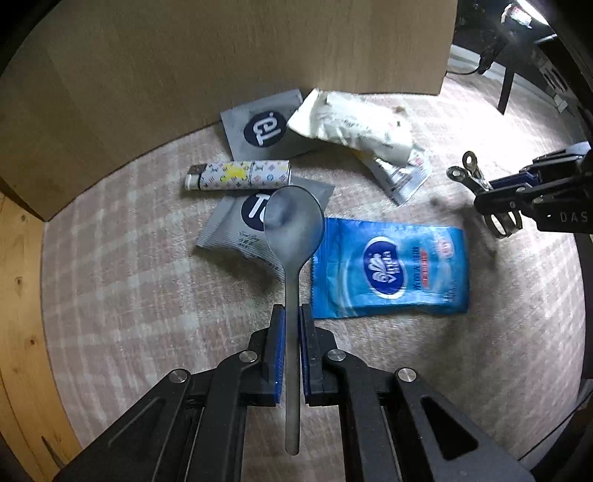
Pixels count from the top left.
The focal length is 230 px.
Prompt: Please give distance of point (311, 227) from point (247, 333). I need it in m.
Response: 0.080 m

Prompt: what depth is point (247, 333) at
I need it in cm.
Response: 14.0 cm

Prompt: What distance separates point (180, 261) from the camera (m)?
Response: 0.154 m

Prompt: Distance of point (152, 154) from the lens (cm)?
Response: 18.3 cm

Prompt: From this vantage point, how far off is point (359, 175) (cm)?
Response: 16.3 cm

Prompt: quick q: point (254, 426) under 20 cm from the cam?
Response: Yes

